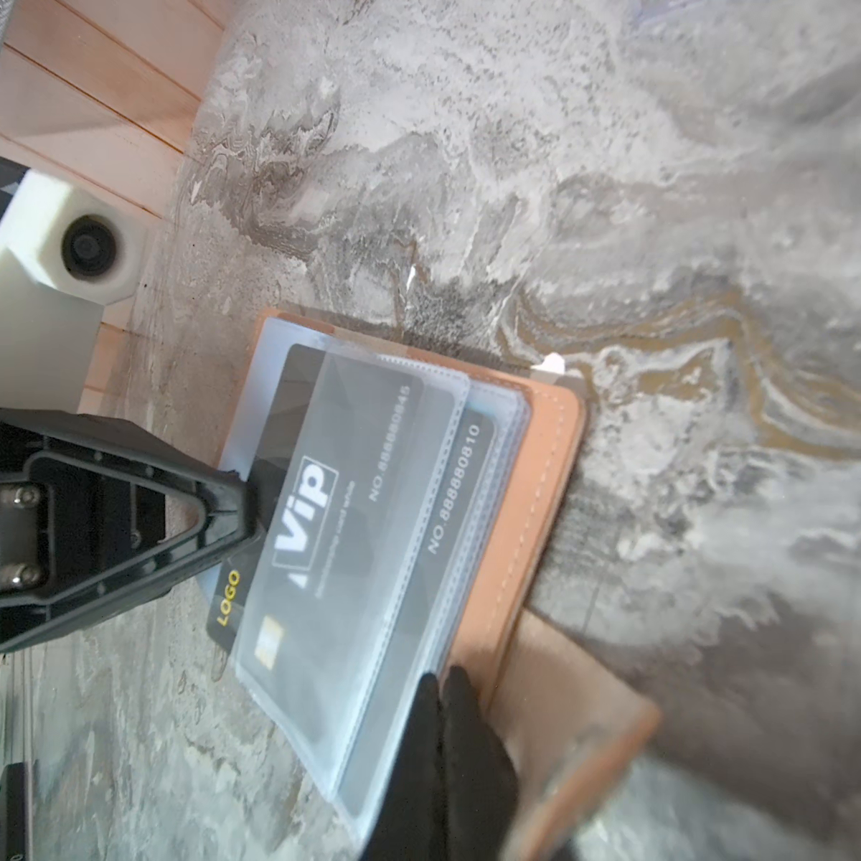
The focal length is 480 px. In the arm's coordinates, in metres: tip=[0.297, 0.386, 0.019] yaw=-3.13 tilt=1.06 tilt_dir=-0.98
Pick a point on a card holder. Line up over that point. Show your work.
Card holder: pixel (542, 492)
Going straight down, the gripper lands at: (467, 693)
Error right in the picture ≈ 0.025 m
Error up in the picture ≈ 0.035 m
Picture right, in the arm's axes = (cos(yaw), sin(yaw)) = (cos(-3.13), sin(-3.13)) = (-1.000, -0.012)
Picture up, in the arm's axes = (-sin(yaw), cos(yaw)) = (0.012, -1.000)
Move = error right × picture right + error up × picture up = 0.025 × (-1.000, -0.012) + 0.035 × (0.012, -1.000) = (-0.025, -0.035) m
New position = tip + move = (0.297, 0.386) + (-0.025, -0.035) = (0.272, 0.351) m
Distance to move = √((-0.025)² + (-0.035)²) = 0.043 m
Already lined up (within 0.02 m)? 0.043 ≥ 0.02, so no
